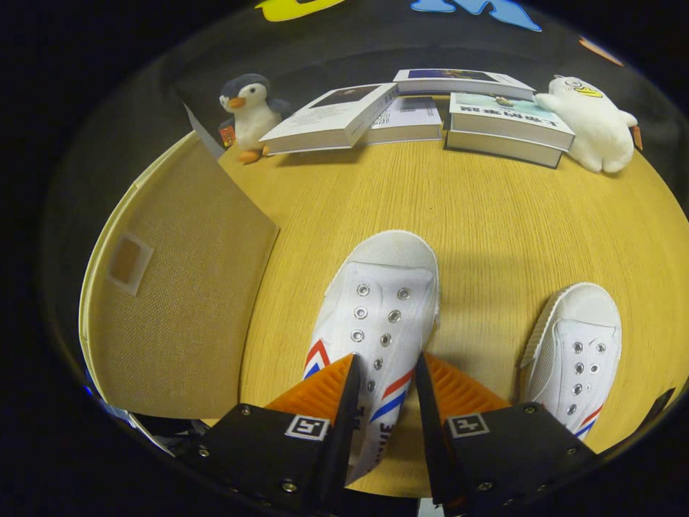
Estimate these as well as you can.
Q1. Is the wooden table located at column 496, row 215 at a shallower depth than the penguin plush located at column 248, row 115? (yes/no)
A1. yes

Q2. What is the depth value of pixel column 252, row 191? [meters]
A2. 0.385 m

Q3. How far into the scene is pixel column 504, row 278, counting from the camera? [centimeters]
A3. 17.7 cm

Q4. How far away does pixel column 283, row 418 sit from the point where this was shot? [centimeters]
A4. 6.7 cm

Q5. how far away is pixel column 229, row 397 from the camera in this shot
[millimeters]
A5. 185 mm

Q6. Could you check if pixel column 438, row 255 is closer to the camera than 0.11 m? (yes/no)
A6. no

